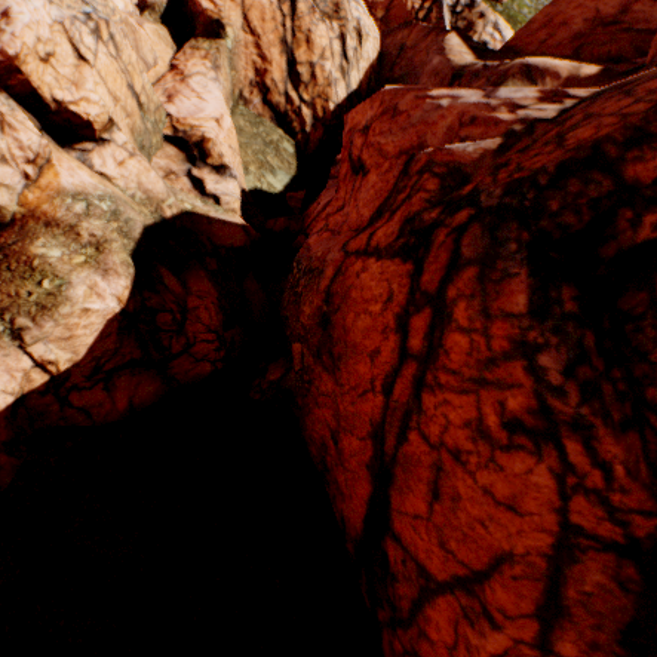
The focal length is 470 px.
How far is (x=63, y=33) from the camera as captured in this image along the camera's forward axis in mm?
13683

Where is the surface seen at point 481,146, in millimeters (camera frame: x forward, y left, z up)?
(10355, -3082, 3716)

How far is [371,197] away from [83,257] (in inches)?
315

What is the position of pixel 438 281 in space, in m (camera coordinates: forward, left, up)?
(8.89, -1.94, 0.83)

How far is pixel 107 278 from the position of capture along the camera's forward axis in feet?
41.5

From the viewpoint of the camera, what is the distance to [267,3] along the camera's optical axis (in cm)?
2594

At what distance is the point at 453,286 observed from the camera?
8.39 meters

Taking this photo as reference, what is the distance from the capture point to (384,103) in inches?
516

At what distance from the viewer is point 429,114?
39.4ft

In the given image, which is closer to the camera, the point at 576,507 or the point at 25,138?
the point at 576,507

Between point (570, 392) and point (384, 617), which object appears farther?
point (384, 617)

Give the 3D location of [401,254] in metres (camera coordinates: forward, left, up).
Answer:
(10.20, -1.46, 1.51)

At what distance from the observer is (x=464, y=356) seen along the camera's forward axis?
317 inches

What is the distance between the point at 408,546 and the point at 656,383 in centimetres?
503

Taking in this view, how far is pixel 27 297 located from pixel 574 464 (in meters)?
12.4

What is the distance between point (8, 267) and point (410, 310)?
34.0 feet

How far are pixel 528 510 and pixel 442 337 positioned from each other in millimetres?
3055

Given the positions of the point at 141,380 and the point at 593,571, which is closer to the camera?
the point at 593,571

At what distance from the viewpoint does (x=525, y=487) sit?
7192mm

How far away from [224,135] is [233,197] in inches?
120

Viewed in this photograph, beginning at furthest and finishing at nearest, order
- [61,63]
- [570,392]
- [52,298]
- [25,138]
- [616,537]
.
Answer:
[61,63] > [25,138] > [52,298] > [570,392] > [616,537]

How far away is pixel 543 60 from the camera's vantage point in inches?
828

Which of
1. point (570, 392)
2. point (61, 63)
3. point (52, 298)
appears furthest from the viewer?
point (61, 63)
